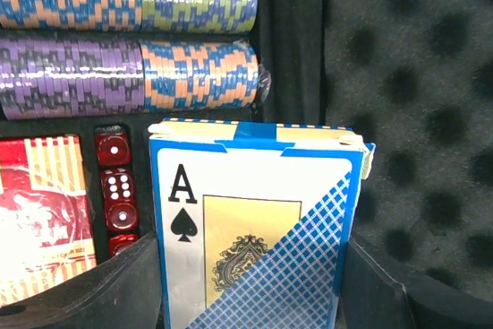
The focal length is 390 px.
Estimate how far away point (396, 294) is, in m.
0.084
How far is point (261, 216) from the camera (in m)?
0.125
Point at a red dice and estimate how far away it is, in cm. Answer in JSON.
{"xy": [113, 144], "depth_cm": 22.5}
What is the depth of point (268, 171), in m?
0.118
